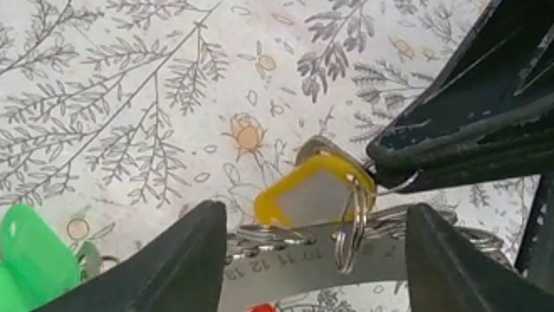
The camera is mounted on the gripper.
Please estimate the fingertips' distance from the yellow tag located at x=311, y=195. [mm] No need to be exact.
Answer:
34 mm
